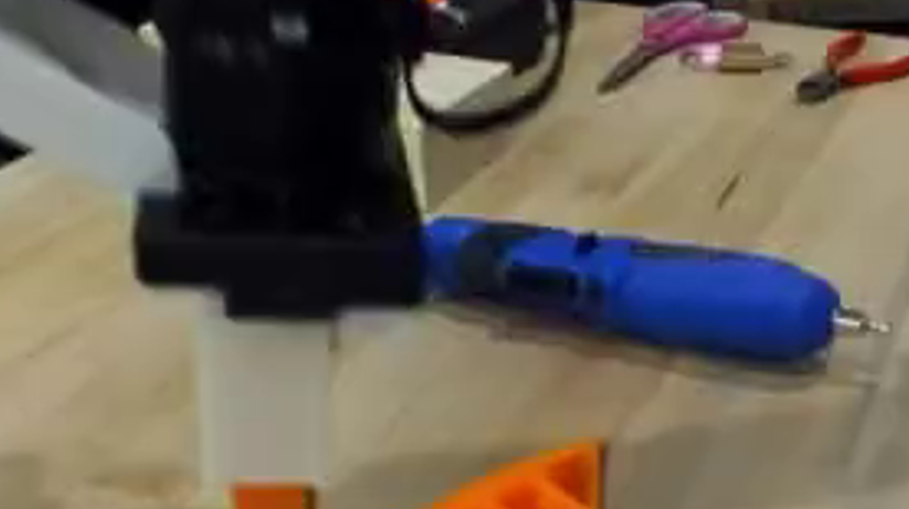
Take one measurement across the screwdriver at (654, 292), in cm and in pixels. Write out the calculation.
True size ≈ 4.3 cm
Edges: (648, 338), (661, 244)
Size in the image = √((661 - 648)² + (338 - 244)²) = 95 px
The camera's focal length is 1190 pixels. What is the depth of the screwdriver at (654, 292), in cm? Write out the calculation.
Depth = focal length × true size / size in the image = 1190 × 4.3 / 95 = 53.9 cm
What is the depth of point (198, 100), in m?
0.261
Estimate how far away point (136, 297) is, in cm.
59.3
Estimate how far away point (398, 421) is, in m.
0.500
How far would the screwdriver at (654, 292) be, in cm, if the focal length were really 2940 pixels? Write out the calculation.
Depth = focal length × true size / size in the image = 2940 × 4.3 / 95 = 133.1 cm
